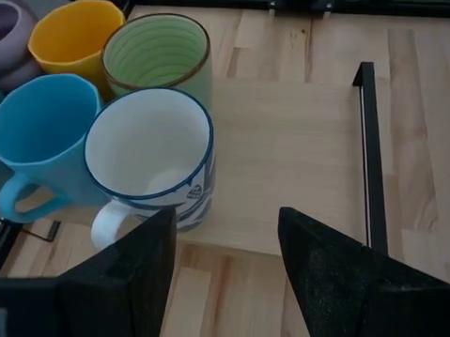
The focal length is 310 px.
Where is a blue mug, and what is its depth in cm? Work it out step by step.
Position in the image: (45, 114)
Opposite edges: (36, 79), (60, 207)
Size in the image = sqrt((60 - 36)^2 + (207 - 79)^2) = 130 px
Physical size ≈ 10.7 cm
Depth = focal length * physical size / size in the image = 310 * 10.7 / 130 = 25.5 cm
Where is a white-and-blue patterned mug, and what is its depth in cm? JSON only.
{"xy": [126, 145], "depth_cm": 21.0}
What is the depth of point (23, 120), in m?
0.24
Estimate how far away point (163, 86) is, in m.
0.21
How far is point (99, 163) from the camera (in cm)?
18.8
